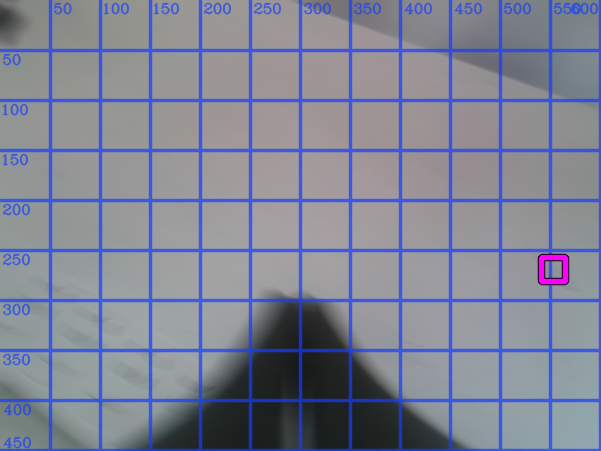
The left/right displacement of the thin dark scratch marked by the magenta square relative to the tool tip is 195 mm right.
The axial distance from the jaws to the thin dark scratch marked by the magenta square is 210 mm.
